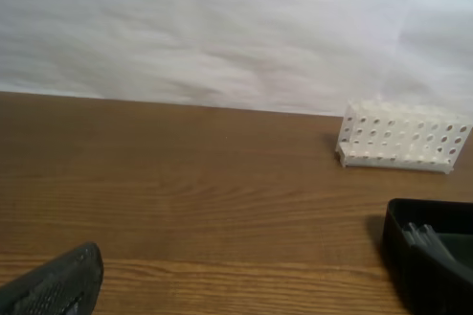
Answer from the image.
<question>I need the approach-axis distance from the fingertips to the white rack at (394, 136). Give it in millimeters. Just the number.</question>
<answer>357</answer>
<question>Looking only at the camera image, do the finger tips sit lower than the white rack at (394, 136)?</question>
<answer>yes</answer>
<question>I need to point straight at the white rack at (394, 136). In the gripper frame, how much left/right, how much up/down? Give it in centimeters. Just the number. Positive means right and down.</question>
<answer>[+20.4, +11.4]</answer>
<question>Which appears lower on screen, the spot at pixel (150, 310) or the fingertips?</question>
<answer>the spot at pixel (150, 310)</answer>
